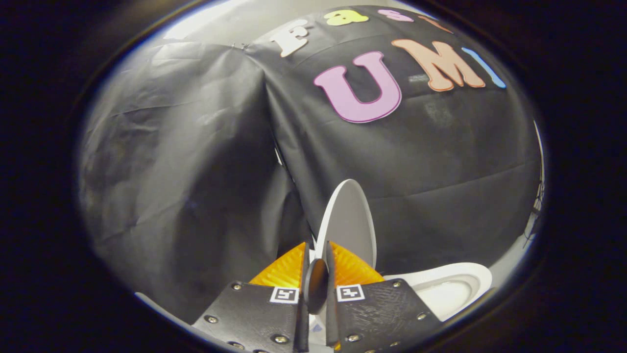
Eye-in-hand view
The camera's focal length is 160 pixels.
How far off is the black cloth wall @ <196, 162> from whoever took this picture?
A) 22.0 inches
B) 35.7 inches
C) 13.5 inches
C
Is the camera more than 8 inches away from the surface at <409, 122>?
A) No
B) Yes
B
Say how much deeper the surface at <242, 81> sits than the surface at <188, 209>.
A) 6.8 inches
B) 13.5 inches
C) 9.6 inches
C
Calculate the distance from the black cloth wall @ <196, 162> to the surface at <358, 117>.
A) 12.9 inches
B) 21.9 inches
B
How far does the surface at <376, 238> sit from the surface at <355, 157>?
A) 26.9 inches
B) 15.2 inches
B
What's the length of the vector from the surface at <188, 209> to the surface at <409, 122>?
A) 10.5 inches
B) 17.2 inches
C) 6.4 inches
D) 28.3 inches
D
